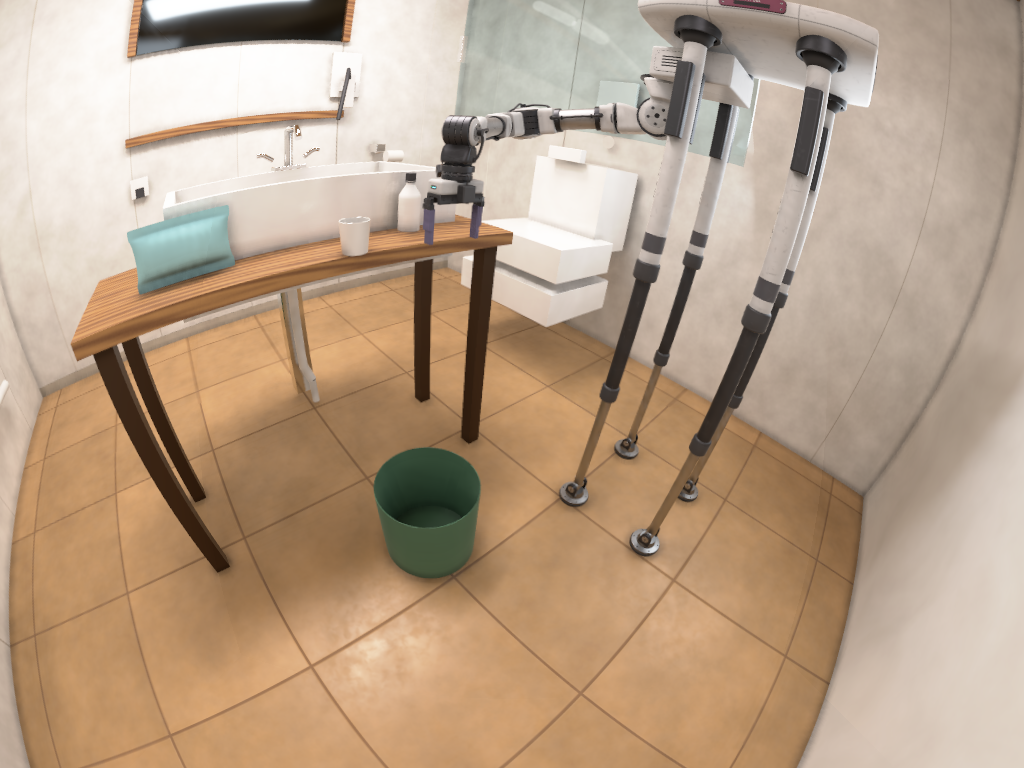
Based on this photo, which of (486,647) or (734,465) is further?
(734,465)

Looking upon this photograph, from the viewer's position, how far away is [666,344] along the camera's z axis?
1.19 meters

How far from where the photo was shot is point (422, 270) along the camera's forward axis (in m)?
1.28

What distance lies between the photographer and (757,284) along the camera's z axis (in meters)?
0.67

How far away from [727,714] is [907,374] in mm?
1456

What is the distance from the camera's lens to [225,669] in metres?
0.61

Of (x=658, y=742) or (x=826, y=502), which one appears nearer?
(x=658, y=742)

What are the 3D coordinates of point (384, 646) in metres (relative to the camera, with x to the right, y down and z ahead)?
(-0.305, 0.627, 0.782)

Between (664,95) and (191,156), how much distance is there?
6.978 feet

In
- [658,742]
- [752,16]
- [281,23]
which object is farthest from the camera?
[281,23]

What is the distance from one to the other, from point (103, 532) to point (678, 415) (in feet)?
7.70

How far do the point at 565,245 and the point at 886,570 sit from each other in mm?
1684

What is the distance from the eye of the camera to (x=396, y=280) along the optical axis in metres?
2.67

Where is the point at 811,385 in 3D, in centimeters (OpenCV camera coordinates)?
(133.1, 0.7, 143.6)

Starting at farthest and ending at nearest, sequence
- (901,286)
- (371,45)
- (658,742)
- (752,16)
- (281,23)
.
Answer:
(371,45) > (281,23) > (901,286) > (658,742) > (752,16)

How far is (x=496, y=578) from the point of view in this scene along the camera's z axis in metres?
0.99

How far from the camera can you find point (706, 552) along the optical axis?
1.11 metres

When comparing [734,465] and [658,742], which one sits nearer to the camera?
[658,742]

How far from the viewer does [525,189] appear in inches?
87.23

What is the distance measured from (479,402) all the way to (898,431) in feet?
5.91

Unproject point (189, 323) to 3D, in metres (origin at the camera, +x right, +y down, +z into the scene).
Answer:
(-1.839, -0.345, 1.751)

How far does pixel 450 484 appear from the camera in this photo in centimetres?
109.5

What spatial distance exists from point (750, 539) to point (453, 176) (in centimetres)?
140.7
